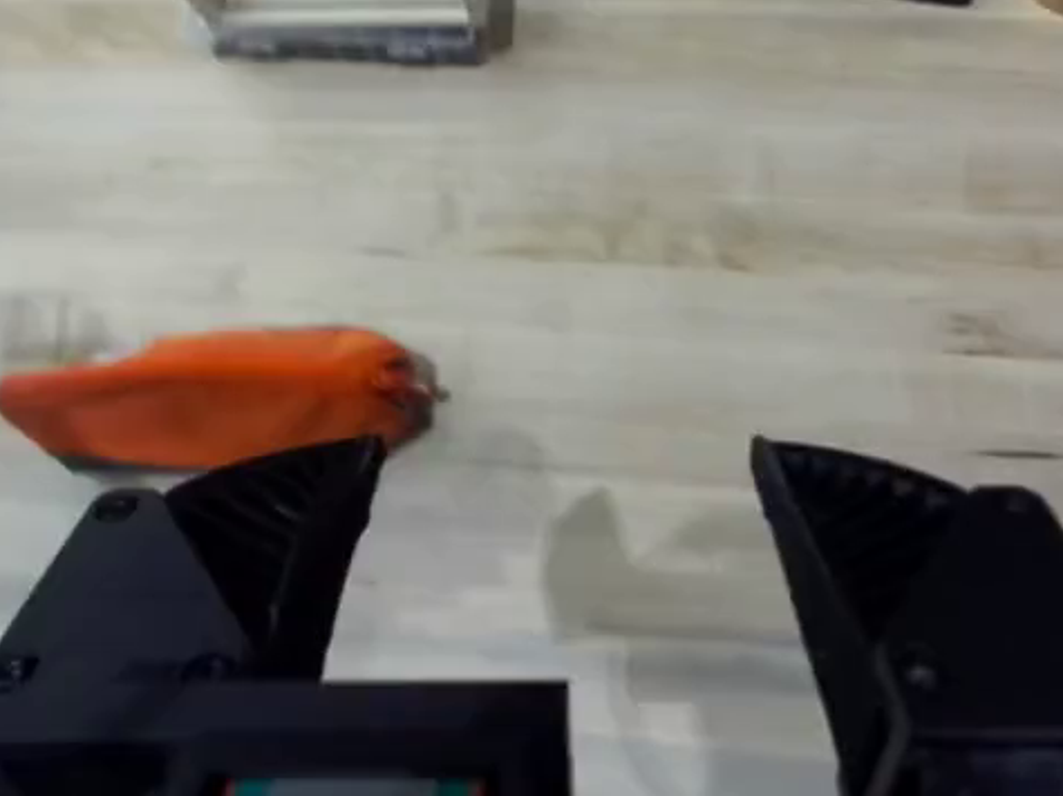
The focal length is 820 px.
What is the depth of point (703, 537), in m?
0.482
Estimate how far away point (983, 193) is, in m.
0.509
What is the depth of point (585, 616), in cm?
47.9
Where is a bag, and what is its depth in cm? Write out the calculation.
Pixel: (200, 394)
Opposite edges: (14, 426), (433, 370)
Size in the image = √((433 - 14)² + (426 - 370)²) = 423 px
Real size ≈ 24.0 cm
Depth = focal length · real size / size in the image = 820 · 24.0 / 423 = 46.5 cm
